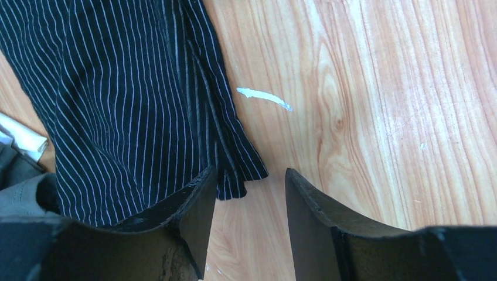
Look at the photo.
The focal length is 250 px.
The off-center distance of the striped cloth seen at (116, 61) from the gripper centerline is 0.086 metres to the left.
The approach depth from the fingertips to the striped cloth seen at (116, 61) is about 0.061 metres.
